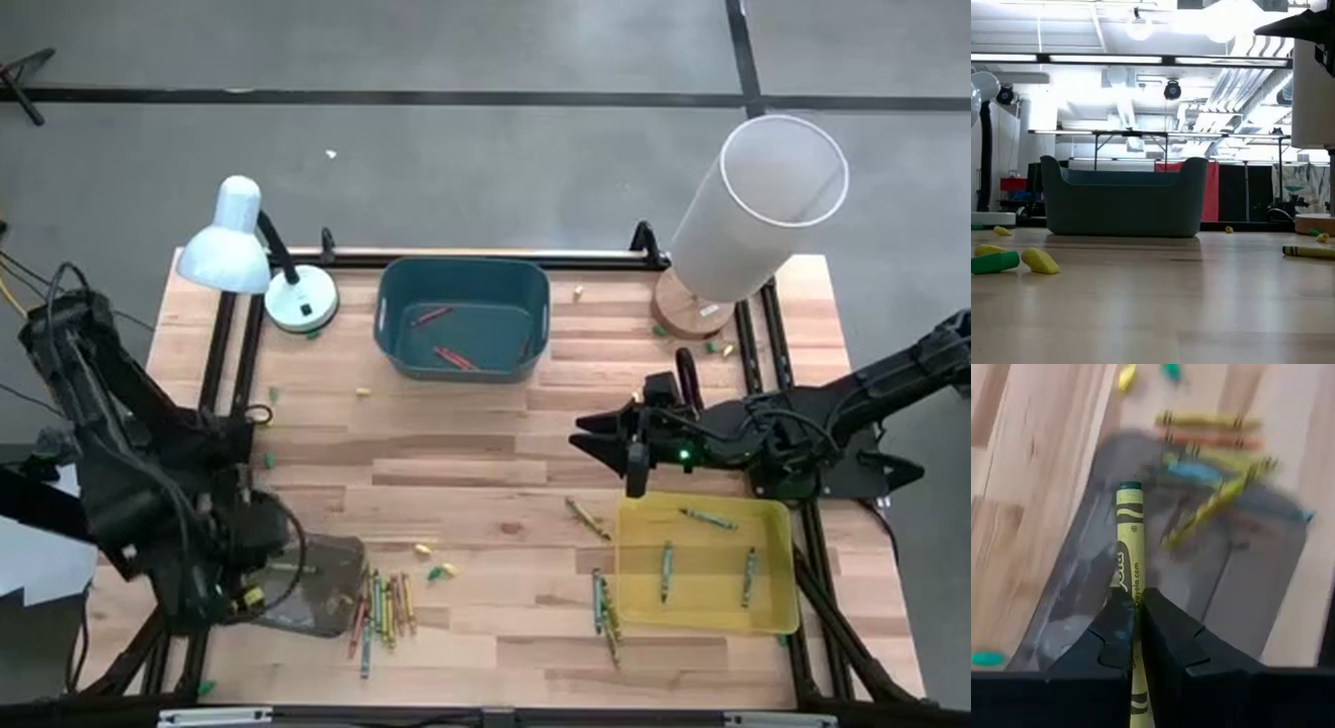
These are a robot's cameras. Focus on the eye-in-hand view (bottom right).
Quick one: depth of the tray at pixel x=1254, y=577? Answer: Around 11.6 inches.
what depth is the spot at pixel x=1010, y=486 at Answer: Around 10.2 inches.
For the log: distance between the spot at pixel x=1262, y=506 and the spot at pixel x=1103, y=663? Answer: Around 10.4 inches.
How far does the spot at pixel x=1008, y=514 lie from the point of view of this shot? Answer: Around 10.2 inches.
In this image, is the spot at pixel x=1219, y=436 over 4.8 inches away from the camera? Reply YES or NO. Answer: YES.
